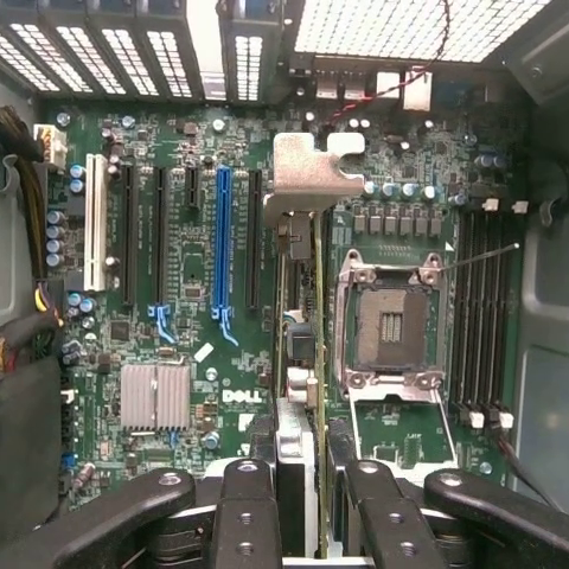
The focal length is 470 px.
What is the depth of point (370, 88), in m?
0.29
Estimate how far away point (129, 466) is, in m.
0.31
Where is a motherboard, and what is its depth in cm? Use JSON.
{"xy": [190, 308], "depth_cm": 31.1}
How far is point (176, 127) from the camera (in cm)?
30.3
